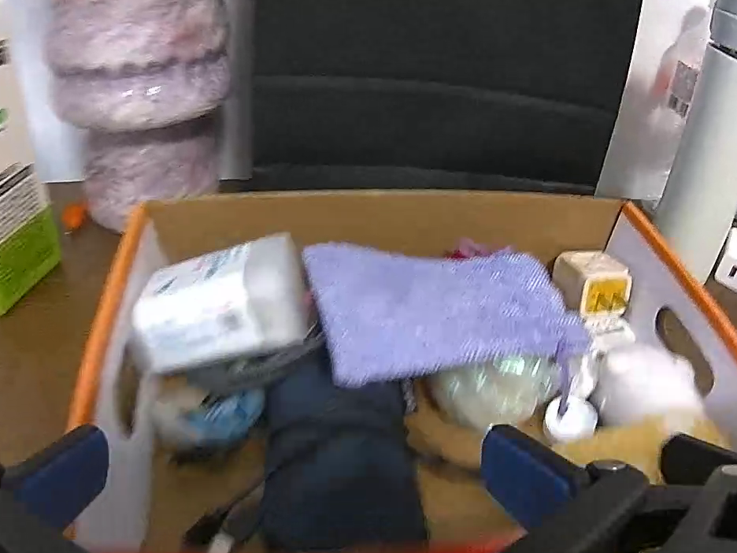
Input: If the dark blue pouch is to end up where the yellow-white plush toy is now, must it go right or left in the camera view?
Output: Right
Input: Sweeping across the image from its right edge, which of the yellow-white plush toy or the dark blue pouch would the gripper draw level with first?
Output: The yellow-white plush toy
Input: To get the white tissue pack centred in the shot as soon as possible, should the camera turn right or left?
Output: Left
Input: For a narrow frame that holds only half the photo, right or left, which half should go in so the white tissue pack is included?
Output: Left
